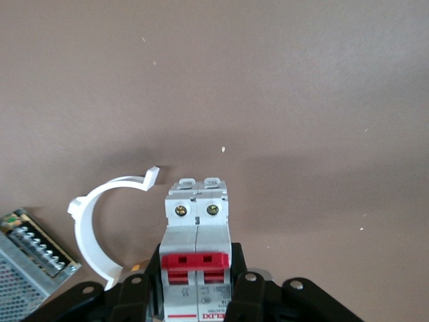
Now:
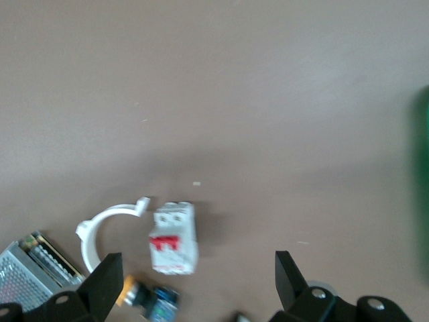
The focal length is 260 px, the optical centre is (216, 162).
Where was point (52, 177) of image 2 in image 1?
[35, 140]
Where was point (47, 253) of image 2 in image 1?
[34, 237]
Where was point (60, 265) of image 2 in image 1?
[50, 251]
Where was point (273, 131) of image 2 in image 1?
[331, 75]
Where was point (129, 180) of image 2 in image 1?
[134, 144]
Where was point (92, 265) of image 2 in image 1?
[89, 252]
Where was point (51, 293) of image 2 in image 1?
[39, 285]
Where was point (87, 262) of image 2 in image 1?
[82, 247]
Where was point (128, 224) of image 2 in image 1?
[133, 201]
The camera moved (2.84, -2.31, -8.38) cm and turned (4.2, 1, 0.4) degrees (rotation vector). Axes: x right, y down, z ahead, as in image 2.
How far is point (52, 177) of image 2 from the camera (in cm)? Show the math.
In image 1: (35, 140)
Lens distortion: small
Without the rotation = (35, 140) rotated by (-4.2, -1, -0.4) degrees = (29, 160)
Parallax in x = 29 - 52 = -23 px
Pixels from centre = 29 - 216 = -187 px
Depth = (focal length × move right - pixels from centre × move ahead) / parallax = (260 × 2.84 - (-187) × (-8.38)) / (-23) = (738.4 - 1567.06) / (-23) = -828.66 / (-23) = 36.0 cm
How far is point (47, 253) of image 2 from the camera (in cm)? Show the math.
In image 1: (34, 237)
Lens distortion: small
Without the rotation = (34, 237) rotated by (-4.2, -1, -0.4) degrees = (23, 261)
Parallax in x = 23 - 47 = -24 px
Pixels from centre = 23 - 216 = -193 px
Depth = (focal length × move right - pixels from centre × move ahead) / parallax = (260 × 2.84 - (-193) × (-8.38)) / (-24) = (738.4 - 1617.34) / (-24) = -878.94 / (-24) = 36.6 cm
